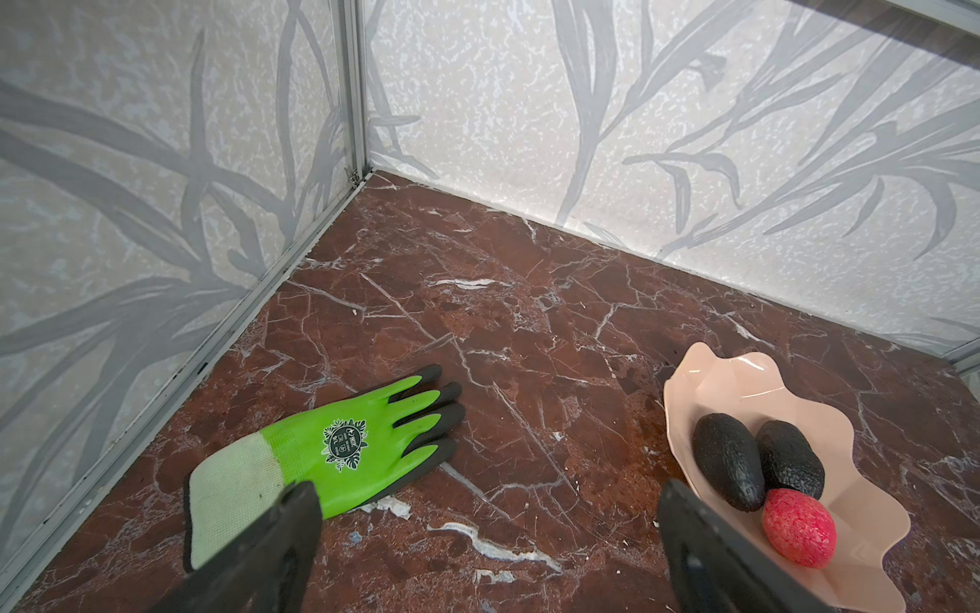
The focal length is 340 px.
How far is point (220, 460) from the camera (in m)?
0.288
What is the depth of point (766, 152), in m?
0.516
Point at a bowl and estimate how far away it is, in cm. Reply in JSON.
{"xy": [736, 386], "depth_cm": 44.5}
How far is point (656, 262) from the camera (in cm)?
62.9
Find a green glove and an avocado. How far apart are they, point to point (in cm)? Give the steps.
Green glove: at (359, 445), depth ~ 32.3 cm
Avocado: at (723, 443), depth ~ 36.9 cm
Gap in the image plane ~ 37.5 cm
Depth gap = 36.9 - 32.3 = 4.6 cm
Straight-line distance = sqrt(gap in the image plane**2 + depth gap**2) = sqrt(37.5**2 + 4.6**2) = 37.8 cm
